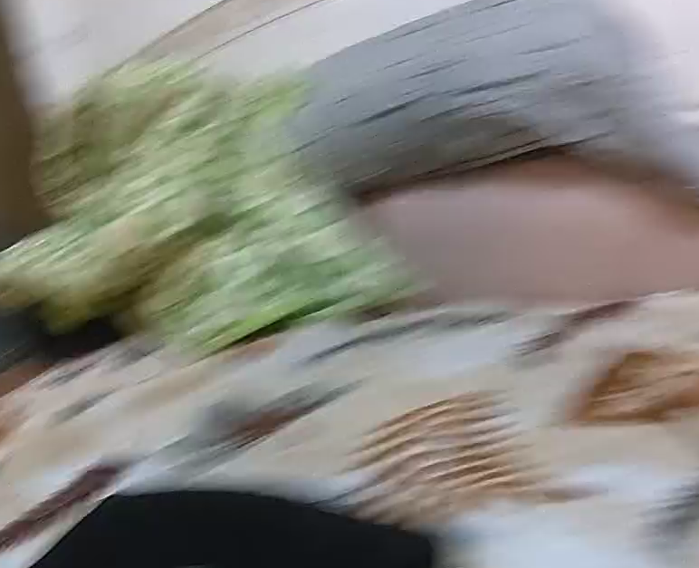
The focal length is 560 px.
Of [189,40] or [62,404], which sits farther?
[189,40]

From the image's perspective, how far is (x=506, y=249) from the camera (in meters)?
0.644

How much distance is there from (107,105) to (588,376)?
68.3 centimetres

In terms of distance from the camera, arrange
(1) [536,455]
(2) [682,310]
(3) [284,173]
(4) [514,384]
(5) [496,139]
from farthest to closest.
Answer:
(3) [284,173] > (5) [496,139] > (2) [682,310] > (4) [514,384] > (1) [536,455]

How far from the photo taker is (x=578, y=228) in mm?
596

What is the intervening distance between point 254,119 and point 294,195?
175 mm

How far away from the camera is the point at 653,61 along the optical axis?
28.63 inches

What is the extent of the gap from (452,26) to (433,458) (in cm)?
63.6

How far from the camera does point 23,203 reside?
4.142ft

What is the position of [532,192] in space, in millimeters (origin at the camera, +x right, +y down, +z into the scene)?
(210, -115, 624)

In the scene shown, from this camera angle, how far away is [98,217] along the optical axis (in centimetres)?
81.0

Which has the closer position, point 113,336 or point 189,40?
point 113,336

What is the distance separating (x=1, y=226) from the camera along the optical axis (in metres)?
1.212

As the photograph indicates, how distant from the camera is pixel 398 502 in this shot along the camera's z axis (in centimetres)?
29.8

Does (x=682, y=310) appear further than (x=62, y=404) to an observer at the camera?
No

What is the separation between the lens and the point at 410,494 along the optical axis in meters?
0.302

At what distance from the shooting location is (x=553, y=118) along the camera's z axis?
56.1 cm

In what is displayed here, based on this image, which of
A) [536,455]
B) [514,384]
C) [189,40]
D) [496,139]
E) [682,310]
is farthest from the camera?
[189,40]

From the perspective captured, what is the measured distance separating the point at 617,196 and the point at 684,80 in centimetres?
35.8

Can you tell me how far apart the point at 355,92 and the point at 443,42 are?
0.454 feet

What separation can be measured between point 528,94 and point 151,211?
45.4 cm

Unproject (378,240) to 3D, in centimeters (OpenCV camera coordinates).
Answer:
(3.7, -5.8, 73.4)

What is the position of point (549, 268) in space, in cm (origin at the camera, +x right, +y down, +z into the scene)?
(22.7, -2.6, 61.7)
